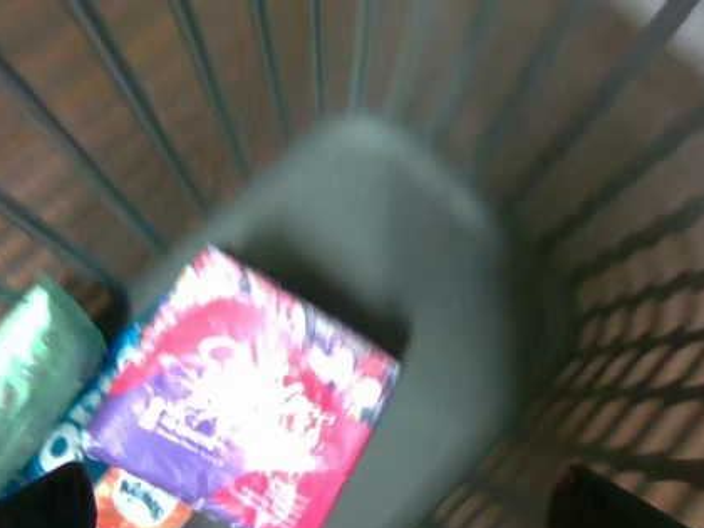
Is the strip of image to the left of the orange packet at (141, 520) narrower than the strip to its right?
yes
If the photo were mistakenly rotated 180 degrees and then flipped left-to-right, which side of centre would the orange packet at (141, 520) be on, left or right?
left
